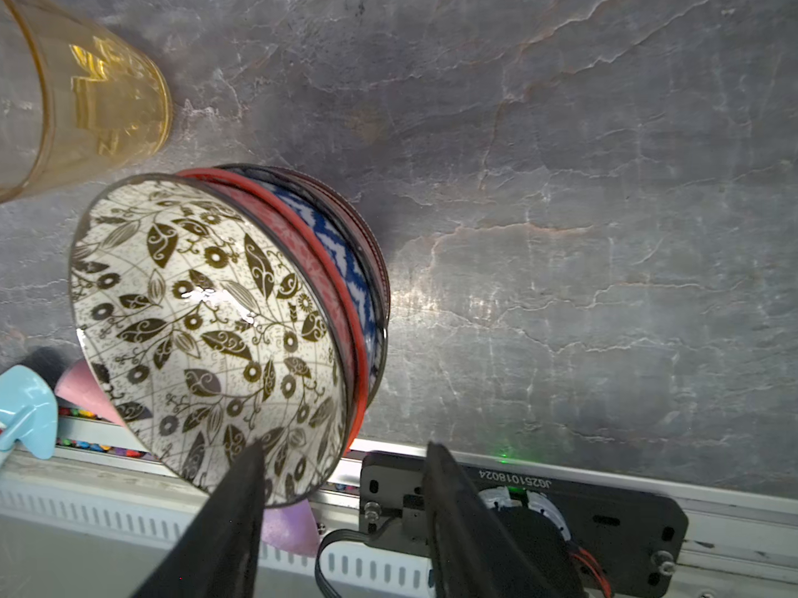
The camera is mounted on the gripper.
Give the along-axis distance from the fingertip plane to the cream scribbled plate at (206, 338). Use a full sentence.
The fingertips would draw level with the cream scribbled plate at (206, 338) after a forward move of 0.081 m.

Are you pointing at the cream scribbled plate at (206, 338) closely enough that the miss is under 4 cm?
nope

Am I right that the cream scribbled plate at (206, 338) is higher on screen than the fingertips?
Yep.

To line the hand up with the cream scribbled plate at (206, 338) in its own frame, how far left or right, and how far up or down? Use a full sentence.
To line the gripper up with the cream scribbled plate at (206, 338) in its own frame, it should move 0.064 m to the left and 0.026 m down.

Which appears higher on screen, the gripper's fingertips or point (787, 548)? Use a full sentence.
The gripper's fingertips are higher in the frame.

